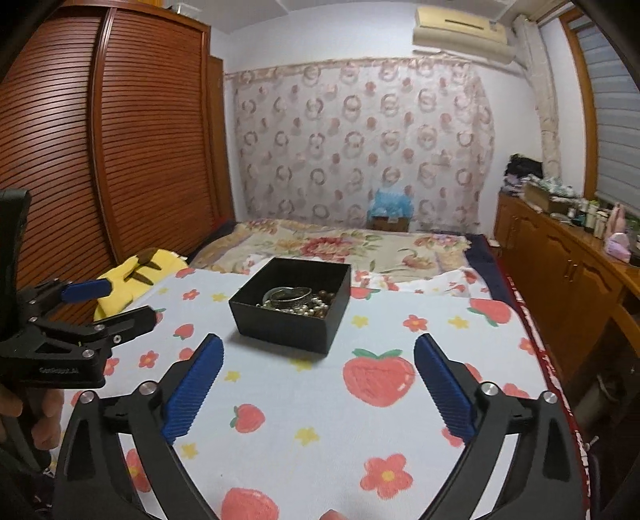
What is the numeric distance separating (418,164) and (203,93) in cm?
168.5

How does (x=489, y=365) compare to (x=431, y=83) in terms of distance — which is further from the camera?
(x=431, y=83)

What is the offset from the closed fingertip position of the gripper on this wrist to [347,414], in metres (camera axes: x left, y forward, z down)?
(-0.026, 0.080, 0.103)

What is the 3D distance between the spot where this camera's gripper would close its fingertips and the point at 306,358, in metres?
0.165

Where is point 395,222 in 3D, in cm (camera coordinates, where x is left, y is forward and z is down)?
(-59.1, 183.6, -36.9)

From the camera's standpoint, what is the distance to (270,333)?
0.294 meters

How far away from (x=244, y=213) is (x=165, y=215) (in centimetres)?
148.6

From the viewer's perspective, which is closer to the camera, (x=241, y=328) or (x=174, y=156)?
(x=241, y=328)

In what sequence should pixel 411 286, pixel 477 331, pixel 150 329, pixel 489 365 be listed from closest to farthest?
1. pixel 150 329
2. pixel 489 365
3. pixel 477 331
4. pixel 411 286

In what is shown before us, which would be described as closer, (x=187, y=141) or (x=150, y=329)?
(x=150, y=329)

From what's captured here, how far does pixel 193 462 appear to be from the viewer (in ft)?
0.507

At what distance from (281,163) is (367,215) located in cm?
91.8

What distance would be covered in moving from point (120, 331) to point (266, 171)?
229.7 centimetres

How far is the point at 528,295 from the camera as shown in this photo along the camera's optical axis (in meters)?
1.209

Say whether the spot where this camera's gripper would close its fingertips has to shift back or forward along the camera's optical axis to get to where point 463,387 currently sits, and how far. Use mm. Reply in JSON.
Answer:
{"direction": "back", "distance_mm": 63}

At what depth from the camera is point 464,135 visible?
60.20 inches

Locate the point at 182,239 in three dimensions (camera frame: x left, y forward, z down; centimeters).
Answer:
(69.4, 110.9, -15.7)

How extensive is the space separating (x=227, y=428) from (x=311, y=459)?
88 millimetres

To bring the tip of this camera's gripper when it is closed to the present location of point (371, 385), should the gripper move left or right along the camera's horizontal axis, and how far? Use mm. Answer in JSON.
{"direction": "right", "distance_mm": 54}

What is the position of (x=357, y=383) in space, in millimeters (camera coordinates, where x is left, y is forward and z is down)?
(-41, 242, 121)

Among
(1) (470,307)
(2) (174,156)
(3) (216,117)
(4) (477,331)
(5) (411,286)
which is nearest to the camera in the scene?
(4) (477,331)

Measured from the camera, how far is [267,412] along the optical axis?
0.704 ft

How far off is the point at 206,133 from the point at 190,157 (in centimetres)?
19.3

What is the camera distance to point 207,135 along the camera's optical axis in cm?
114.1

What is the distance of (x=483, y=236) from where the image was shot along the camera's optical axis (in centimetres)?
125.3

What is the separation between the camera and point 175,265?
0.724 meters

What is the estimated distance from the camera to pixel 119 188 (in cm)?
69.7
